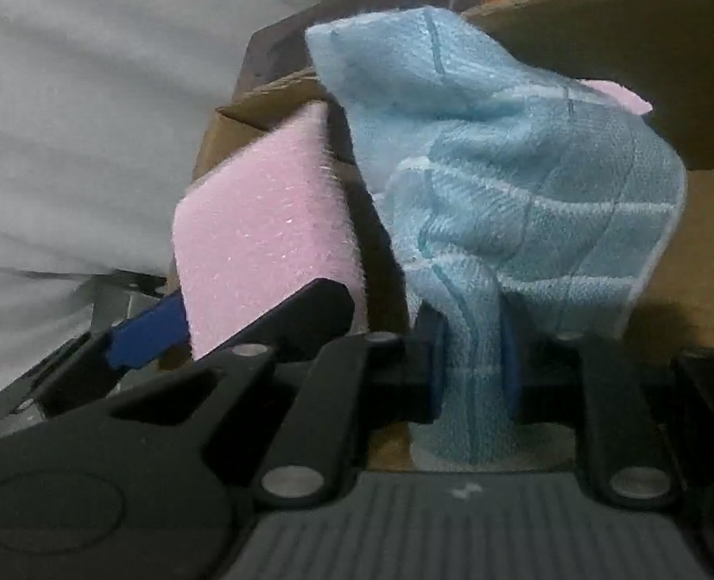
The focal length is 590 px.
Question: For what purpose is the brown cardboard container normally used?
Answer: Storing or transporting goods.

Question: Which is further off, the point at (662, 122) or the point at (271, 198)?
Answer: the point at (271, 198)

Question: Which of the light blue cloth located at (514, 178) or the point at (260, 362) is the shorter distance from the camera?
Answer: the point at (260, 362)

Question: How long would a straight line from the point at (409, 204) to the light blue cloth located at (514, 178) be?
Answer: 0.024 metres

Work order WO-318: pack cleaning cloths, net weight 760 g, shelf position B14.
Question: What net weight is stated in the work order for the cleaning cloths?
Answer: 760 g

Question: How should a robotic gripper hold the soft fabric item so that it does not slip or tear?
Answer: Pinch a gathered fold firmly but gently.

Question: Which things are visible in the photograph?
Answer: A light blue checked cloth, a pink spongy item, a cardboard box, black gripper parts and pale fabric.

